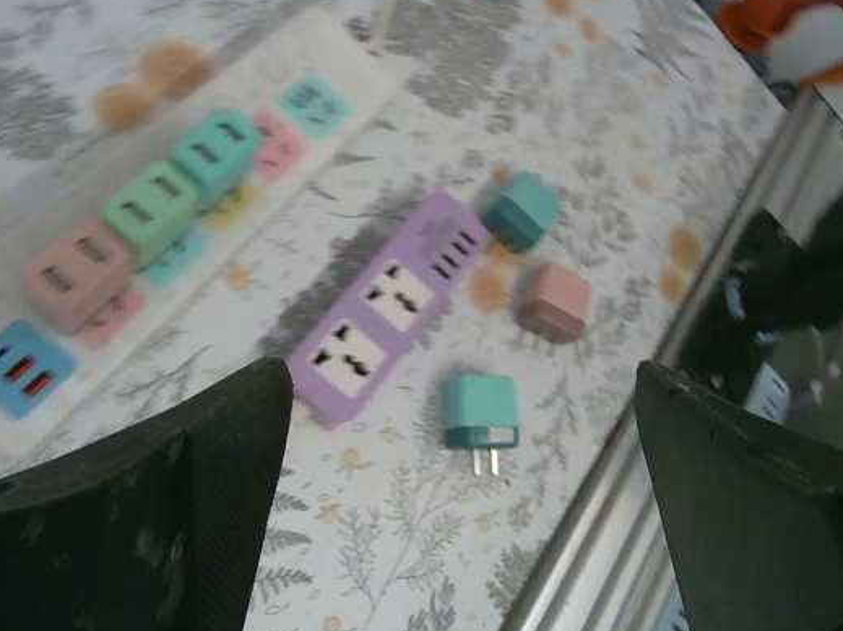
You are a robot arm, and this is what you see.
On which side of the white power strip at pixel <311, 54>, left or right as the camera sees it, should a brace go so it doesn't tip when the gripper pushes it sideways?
left
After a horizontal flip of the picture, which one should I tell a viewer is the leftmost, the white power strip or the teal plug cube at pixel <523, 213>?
the teal plug cube
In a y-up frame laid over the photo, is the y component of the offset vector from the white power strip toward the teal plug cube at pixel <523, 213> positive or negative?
negative
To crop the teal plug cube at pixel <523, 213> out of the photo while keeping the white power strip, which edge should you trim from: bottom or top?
bottom
